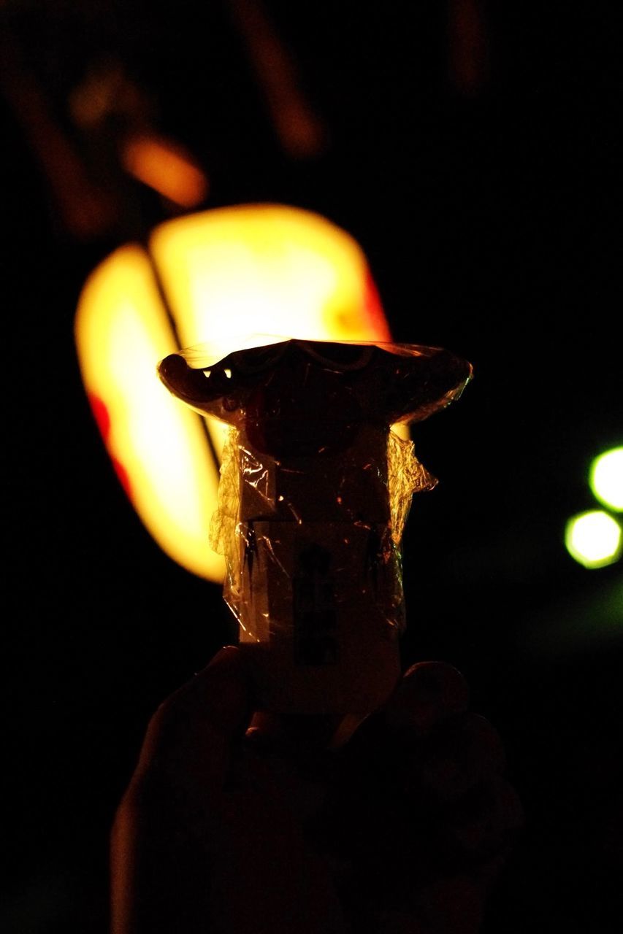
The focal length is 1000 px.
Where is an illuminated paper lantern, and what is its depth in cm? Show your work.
Pixel: (190, 311)
Opposite edges: (123, 484), (289, 207)
Apparent span = √((289 − 123)² + (484 − 207)²) = 323 px
Real span ≈ 42.0 cm
Depth = focal length × real span ÷ apparent span = 1000 × 42.0 ÷ 323 = 130.0 cm
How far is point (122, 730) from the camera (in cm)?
130.4
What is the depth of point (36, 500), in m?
1.313
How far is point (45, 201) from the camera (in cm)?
132.6
